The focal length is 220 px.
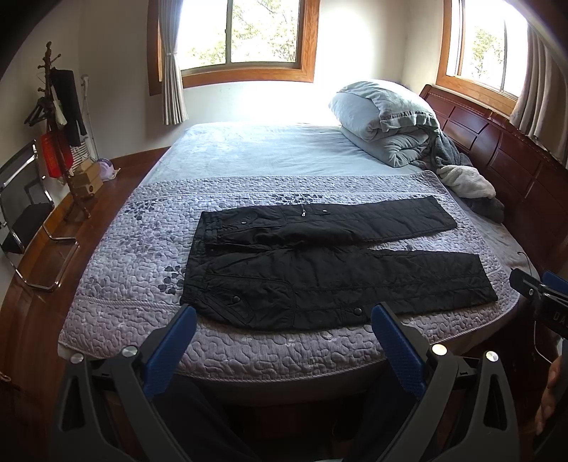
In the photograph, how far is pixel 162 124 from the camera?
1.73 meters

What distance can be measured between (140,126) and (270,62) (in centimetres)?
147.1

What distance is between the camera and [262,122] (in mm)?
1491

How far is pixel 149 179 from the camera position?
85.9 cm

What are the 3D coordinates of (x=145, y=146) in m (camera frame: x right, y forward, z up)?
(-1.501, 1.836, 1.018)

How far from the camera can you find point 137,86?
53.27 inches

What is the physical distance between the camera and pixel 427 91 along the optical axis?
1.28m

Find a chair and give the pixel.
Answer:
[21, 206]

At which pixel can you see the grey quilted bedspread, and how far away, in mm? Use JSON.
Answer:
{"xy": [135, 270], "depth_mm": 475}

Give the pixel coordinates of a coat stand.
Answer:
(48, 80)

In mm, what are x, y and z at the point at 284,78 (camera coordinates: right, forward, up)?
(4, 1650, 1544)

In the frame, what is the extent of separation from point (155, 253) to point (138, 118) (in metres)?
2.02

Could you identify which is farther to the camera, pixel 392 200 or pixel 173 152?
pixel 173 152

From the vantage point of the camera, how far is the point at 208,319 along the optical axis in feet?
1.38

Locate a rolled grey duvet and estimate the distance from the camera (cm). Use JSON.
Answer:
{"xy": [387, 121], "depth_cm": 92.9}

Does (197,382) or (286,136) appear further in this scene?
(286,136)

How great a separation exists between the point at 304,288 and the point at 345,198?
0.46m

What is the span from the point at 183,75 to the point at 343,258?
2187mm

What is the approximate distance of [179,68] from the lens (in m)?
1.31

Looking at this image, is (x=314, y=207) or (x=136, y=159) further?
(x=136, y=159)

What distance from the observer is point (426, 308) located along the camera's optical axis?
45.1 centimetres
